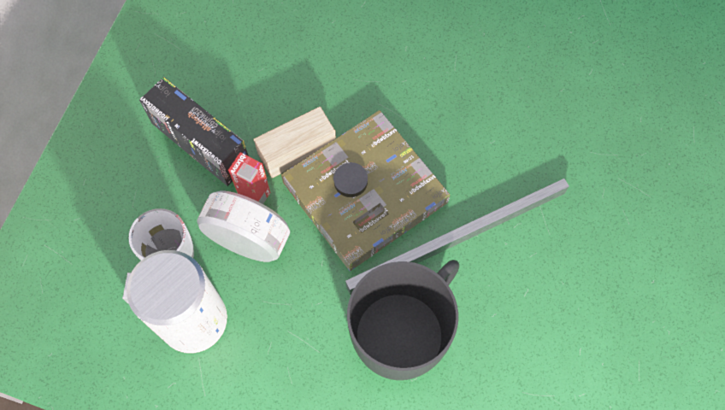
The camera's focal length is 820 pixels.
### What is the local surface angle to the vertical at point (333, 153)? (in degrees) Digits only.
90

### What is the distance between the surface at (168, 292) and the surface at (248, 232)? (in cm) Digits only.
9.7

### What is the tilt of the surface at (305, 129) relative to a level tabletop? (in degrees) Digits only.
0

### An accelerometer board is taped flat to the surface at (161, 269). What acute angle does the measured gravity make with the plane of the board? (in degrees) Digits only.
90

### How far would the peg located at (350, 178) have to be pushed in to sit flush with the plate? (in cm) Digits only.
1.0

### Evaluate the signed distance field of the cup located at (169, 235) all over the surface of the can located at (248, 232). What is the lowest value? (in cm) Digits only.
1.1

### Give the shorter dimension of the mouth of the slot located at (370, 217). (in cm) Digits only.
1.5

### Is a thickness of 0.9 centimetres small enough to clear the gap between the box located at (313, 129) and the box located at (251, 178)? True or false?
true

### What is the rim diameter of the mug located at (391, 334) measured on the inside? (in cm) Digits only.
9.2

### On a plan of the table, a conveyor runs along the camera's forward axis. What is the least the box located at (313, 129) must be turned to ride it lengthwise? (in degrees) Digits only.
62

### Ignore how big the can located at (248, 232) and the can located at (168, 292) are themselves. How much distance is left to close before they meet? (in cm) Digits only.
4.3

